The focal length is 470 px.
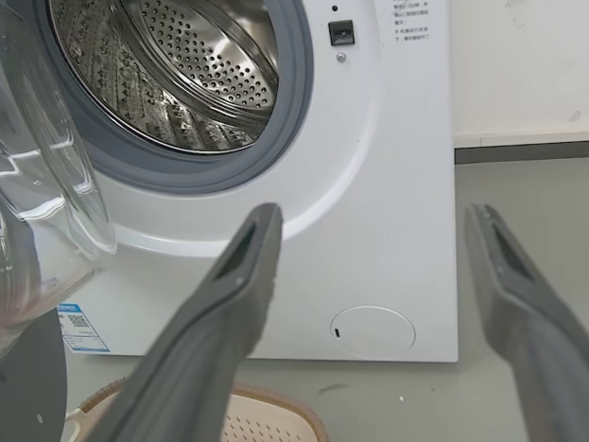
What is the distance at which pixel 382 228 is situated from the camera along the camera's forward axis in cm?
52.1

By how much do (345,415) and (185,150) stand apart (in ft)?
1.359

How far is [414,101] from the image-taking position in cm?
42.2

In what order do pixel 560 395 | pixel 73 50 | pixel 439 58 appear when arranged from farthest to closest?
pixel 73 50
pixel 439 58
pixel 560 395

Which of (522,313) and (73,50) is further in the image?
(73,50)

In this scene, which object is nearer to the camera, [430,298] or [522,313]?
[522,313]

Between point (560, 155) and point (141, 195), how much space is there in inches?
36.21

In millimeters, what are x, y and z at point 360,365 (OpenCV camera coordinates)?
(99, 218, 712)

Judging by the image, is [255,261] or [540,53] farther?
[540,53]

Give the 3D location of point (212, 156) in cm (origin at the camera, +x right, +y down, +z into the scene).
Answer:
(-10.1, -8.0, 60.0)

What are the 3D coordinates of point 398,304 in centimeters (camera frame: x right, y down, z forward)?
(13.1, 10.6, 59.0)

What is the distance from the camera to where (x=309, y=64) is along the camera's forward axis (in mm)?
449

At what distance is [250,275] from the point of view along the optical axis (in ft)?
0.312

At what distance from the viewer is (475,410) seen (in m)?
0.613

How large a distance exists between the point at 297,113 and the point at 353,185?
0.095m

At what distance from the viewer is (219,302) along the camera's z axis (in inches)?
3.49

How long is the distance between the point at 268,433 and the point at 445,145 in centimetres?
37.6

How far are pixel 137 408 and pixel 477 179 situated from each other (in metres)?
1.077

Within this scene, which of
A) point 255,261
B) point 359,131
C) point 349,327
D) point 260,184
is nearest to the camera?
point 255,261

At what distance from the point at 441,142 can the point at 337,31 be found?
0.471 feet

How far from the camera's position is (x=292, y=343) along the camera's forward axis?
0.684 metres

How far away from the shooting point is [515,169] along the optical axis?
104.3 cm

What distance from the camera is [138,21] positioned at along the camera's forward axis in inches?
33.75
